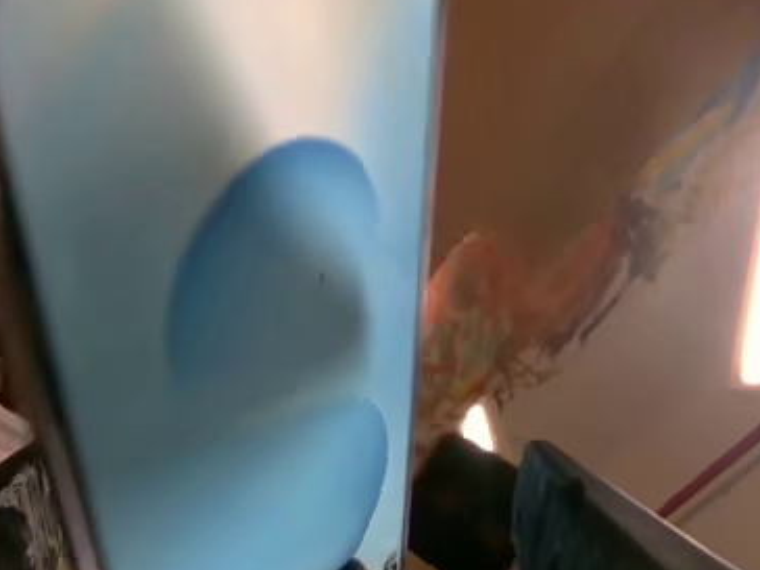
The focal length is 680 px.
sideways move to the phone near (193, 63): Left by 12 millimeters.
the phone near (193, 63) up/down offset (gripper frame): Up by 55 millimeters.
